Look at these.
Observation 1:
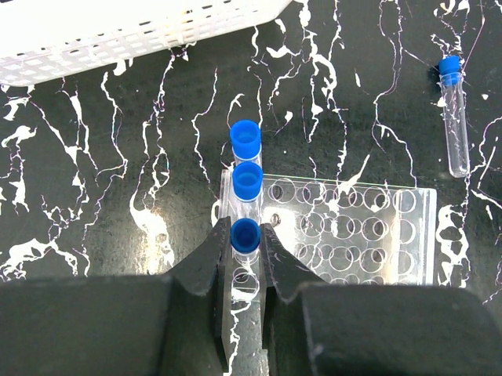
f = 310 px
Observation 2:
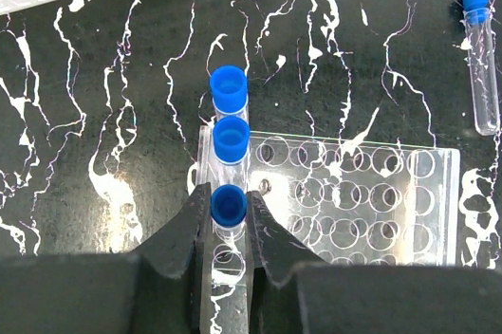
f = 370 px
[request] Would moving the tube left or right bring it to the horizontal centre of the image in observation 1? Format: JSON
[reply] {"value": "left"}
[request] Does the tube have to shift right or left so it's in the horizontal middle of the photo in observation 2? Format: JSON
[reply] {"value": "left"}
